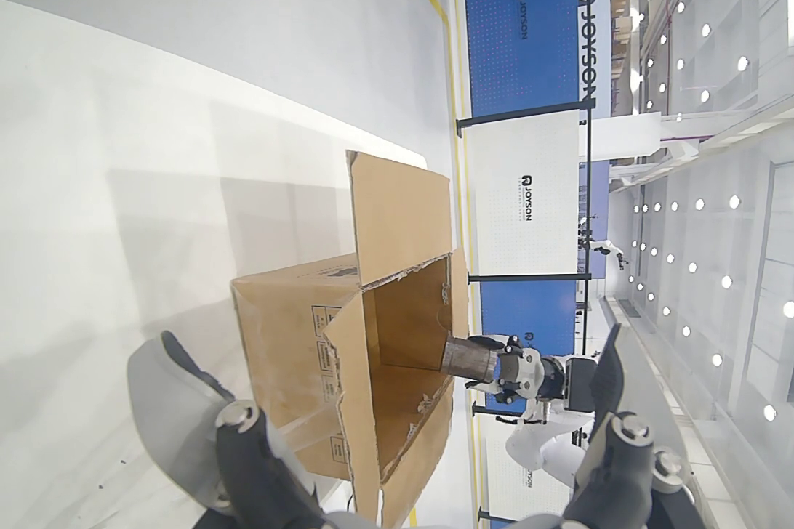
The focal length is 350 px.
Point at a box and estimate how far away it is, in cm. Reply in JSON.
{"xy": [344, 339], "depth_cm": 31.1}
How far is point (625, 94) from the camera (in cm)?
589.5
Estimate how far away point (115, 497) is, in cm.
26.8
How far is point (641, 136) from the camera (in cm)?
432.8
